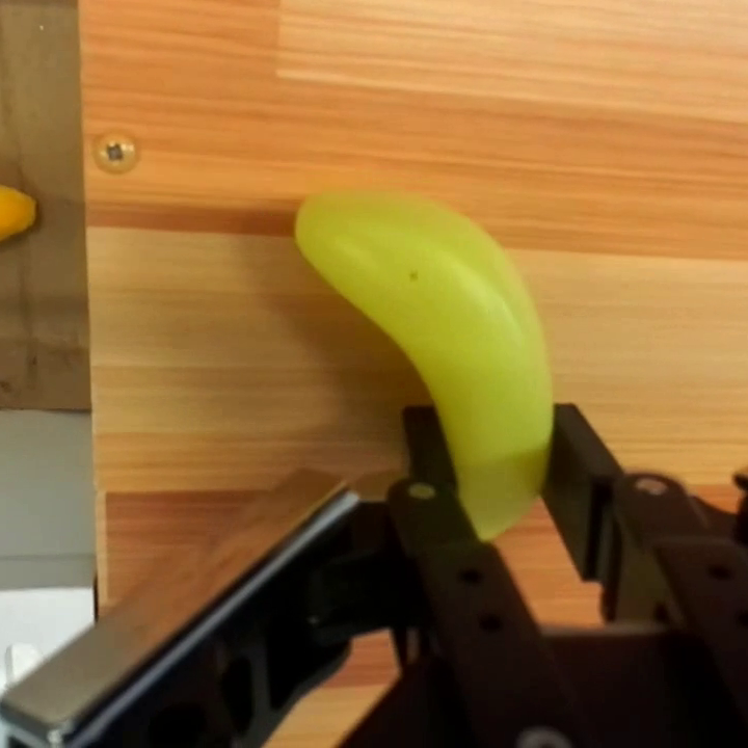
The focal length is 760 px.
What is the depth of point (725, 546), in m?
0.103
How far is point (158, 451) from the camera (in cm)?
17.4
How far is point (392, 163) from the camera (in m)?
0.159
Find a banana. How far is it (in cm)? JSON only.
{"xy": [406, 258], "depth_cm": 13.7}
